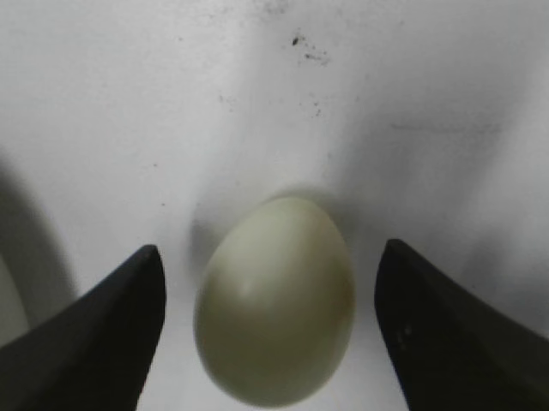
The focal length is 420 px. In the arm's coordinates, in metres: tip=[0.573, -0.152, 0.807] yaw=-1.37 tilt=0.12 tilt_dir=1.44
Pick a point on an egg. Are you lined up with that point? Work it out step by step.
Egg: pixel (274, 299)
Spot straight below the gripper: (272, 278)
Error right in the picture ≈ 0.002 m
Error up in the picture ≈ 0.004 m
Picture right, in the arm's axes = (cos(yaw), sin(yaw)) = (cos(-1.37), sin(-1.37)) = (0.199, -0.980)
Picture up, in the arm's axes = (-sin(yaw), cos(yaw)) = (0.980, 0.199)
Move = error right · picture right + error up · picture up = 0.002 · (0.199, -0.980) + 0.004 · (0.980, 0.199) = (0.004, -0.001) m
Target = tip + move = (0.573, -0.152) + (0.004, -0.001) = (0.577, -0.153) m
Length of the move = √(0.004² + (-0.001)²) = 0.004 m
Lined up (within 0.02 m)? 0.004 < 0.02, so yes
